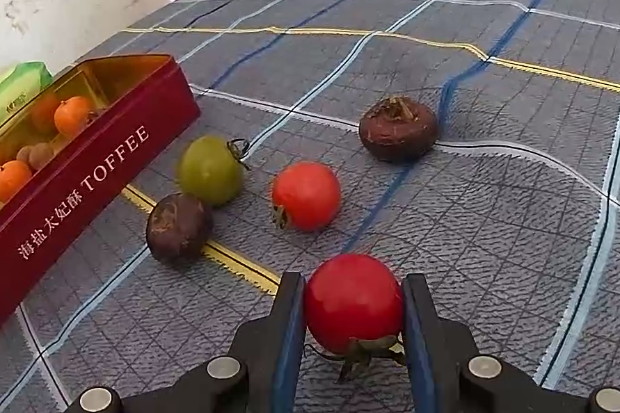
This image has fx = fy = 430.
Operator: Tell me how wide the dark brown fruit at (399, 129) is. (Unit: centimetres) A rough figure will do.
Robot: 4 centimetres or so.
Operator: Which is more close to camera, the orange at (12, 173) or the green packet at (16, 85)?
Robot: It looks like the orange is nearer.
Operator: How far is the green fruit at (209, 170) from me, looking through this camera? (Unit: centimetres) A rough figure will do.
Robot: Roughly 21 centimetres from the viewpoint.
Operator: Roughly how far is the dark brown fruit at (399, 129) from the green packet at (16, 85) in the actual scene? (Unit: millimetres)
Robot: They're about 501 millimetres apart.
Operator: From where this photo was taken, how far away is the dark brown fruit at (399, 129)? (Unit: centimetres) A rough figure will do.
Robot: The camera is 21 centimetres from the dark brown fruit at (399, 129).
